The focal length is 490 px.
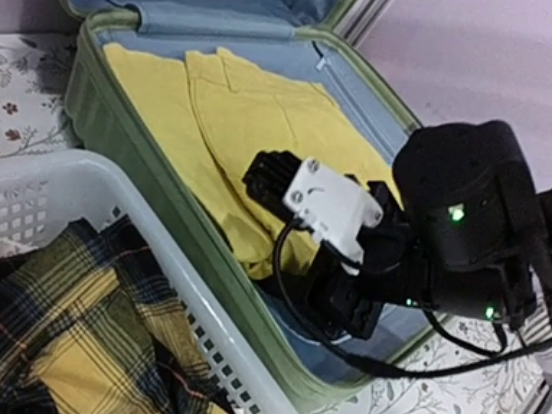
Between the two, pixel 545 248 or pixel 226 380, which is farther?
pixel 226 380

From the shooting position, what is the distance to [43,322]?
234 mm

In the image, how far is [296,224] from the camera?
301 mm

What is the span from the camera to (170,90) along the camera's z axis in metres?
0.439

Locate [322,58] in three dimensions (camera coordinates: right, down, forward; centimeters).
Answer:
(6.6, -20.8, 66.8)

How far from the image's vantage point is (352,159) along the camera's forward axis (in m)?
0.546

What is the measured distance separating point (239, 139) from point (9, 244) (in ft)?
0.782

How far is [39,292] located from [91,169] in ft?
0.374

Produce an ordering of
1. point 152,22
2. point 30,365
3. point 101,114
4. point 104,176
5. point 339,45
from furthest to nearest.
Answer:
1. point 339,45
2. point 152,22
3. point 101,114
4. point 104,176
5. point 30,365

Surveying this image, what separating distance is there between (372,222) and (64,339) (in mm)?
205

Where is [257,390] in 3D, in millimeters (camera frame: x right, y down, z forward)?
(-11, 114, 291)

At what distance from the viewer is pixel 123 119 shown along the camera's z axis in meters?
0.374

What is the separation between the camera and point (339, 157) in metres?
0.537

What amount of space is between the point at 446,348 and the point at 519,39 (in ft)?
1.640

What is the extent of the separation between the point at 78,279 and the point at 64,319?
25mm

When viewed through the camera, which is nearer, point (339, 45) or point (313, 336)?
point (313, 336)

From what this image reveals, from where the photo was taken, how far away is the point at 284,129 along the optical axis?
0.510 meters

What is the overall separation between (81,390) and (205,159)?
219 mm

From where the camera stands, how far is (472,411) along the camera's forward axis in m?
0.535

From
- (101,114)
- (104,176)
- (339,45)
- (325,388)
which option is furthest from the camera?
(339,45)

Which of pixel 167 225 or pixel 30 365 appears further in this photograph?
pixel 167 225

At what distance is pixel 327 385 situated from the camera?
11.70 inches

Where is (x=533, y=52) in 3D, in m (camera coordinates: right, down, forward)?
(0.416, -0.250, 0.693)
